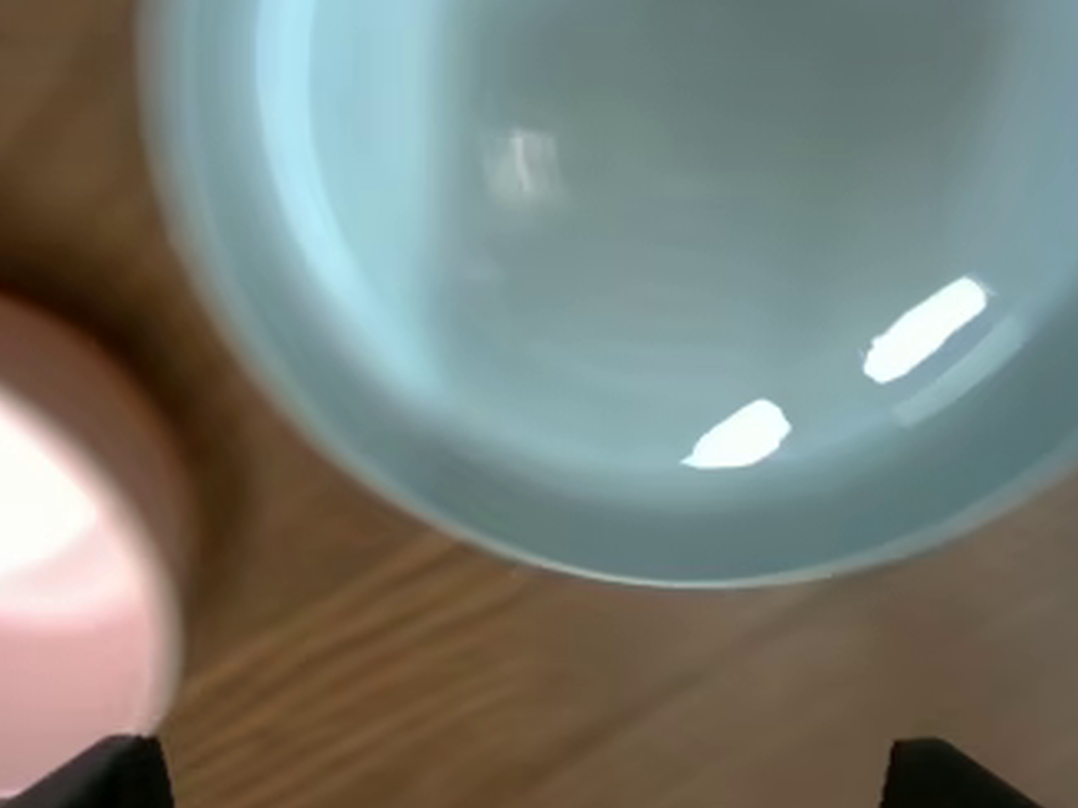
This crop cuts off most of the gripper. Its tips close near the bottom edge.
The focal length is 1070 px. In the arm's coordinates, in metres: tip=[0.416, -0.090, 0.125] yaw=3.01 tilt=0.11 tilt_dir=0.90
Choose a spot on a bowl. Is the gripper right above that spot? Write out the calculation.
Bowl: pixel (724, 146)
Where the gripper would land: (549, 247)
Error right in the image ≈ 0.031 m
Error up in the image ≈ 0.021 m
Image right, in the arm's axes = (cos(yaw), sin(yaw)) = (cos(3.01), sin(3.01)) = (-0.991, 0.131)
Image up, in the arm's axes = (-sin(yaw), cos(yaw)) = (-0.131, -0.991)
Move = error right × image right + error up × image up = 0.031 × (-0.991, 0.131) + 0.021 × (-0.131, -0.991) = (-0.033, -0.017) m
New position = tip + move = (0.416, -0.090) + (-0.033, -0.017) = (0.383, -0.107) m
Distance to move = √((-0.033)² + (-0.017)²) = 0.037 m
Lined up (within 0.02 m)? 0.037 ≥ 0.02, so no
